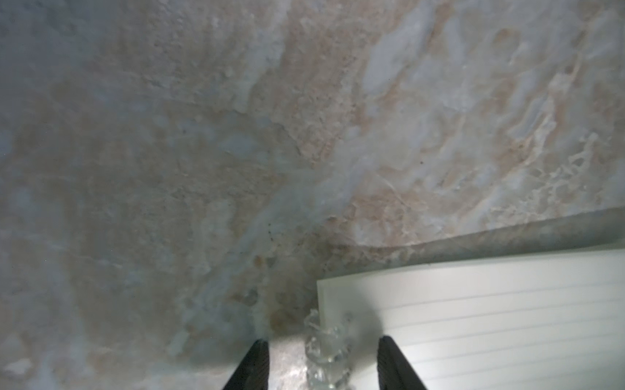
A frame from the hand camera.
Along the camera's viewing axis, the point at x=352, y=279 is 0.095 m out.
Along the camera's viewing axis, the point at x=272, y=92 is 0.090 m out.
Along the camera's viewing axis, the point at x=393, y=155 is 0.094 m out.
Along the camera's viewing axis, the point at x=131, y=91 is 0.088 m out.
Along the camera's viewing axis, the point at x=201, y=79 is 0.088 m out.
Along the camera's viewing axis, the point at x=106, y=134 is 0.089 m out.
